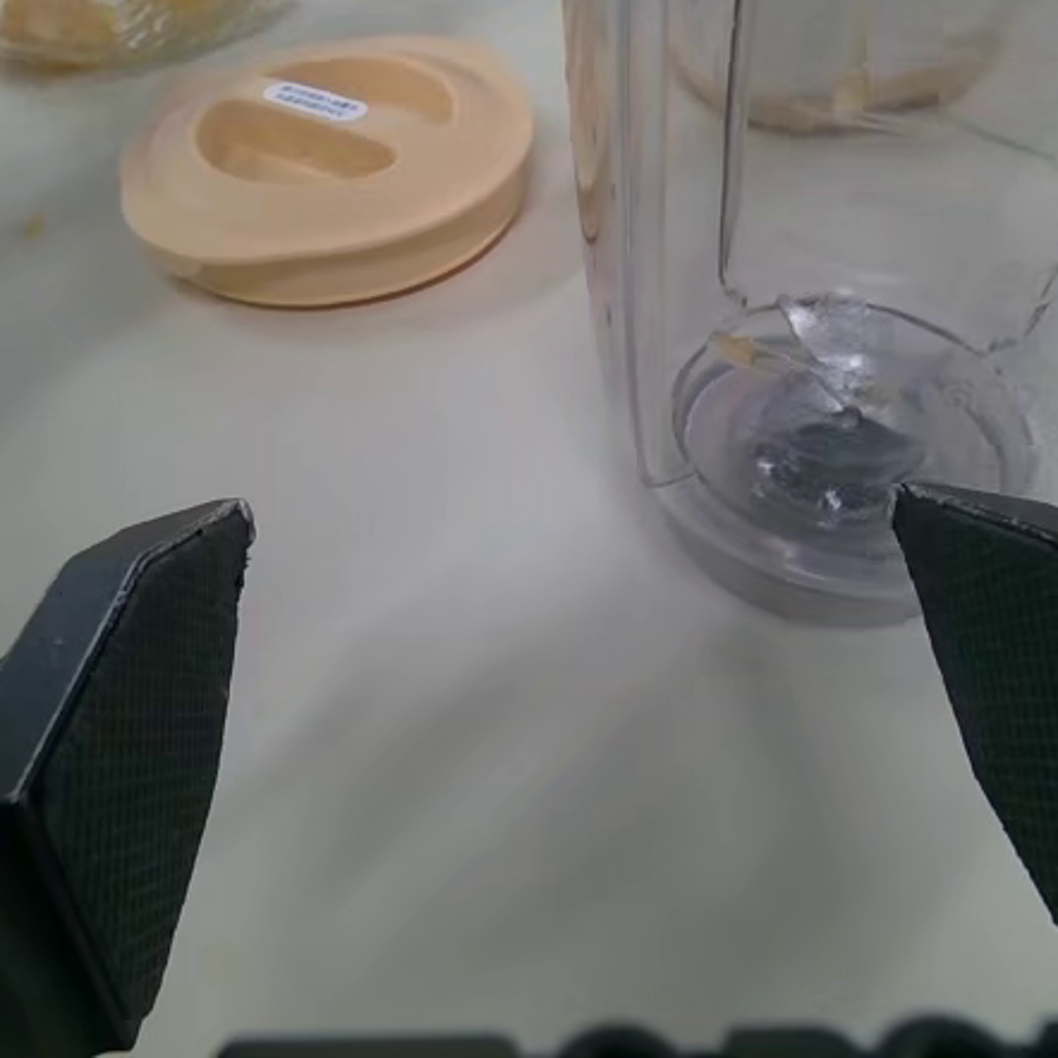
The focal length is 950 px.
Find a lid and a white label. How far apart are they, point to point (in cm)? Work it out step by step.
Lid: pixel (326, 173), depth ≈ 29.2 cm
White label: pixel (305, 99), depth ≈ 29.0 cm
Gap in the image plane ≈ 2.3 cm
Depth gap = 29.2 - 29.0 = 0.2 cm
Total distance = √(gap in the image plane² + depth gap²) = √(2.3² + 0.2²) = 2.3 cm
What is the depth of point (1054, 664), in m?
0.075
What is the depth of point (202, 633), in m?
0.085
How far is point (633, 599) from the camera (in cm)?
18.9
